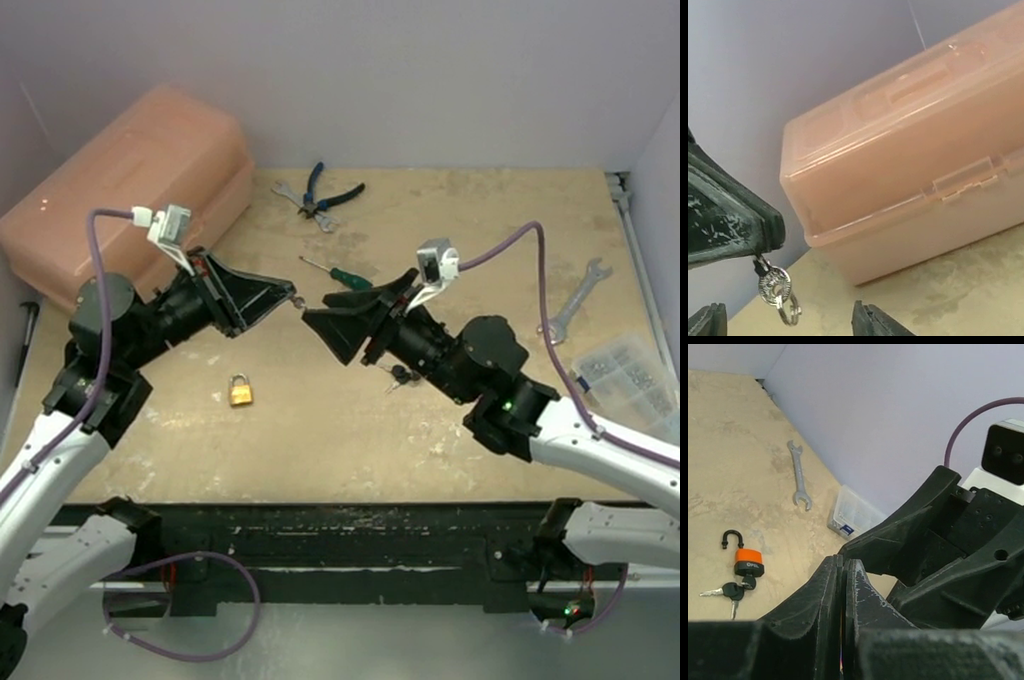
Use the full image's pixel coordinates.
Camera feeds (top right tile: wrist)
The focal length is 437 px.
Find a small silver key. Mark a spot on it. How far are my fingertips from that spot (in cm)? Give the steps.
Where the fingertips would meet: at (790, 300), depth ~ 14.8 cm
Small silver key: at (772, 283), depth ~ 16.7 cm
Ahead = object depth - fingertip depth = 16.7 - 14.8 = 1.9 cm
Right of the fingertips ~ -0.7 cm
Down from the fingertips ~ -0.3 cm
Distance = sqrt(ahead**2 + right**2 + down**2) = sqrt(1.9**2 + (-0.7)**2 + (-0.3)**2) = 2.0 cm
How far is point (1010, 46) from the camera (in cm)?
48.6
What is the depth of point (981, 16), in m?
0.680
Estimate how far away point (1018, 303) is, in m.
0.485
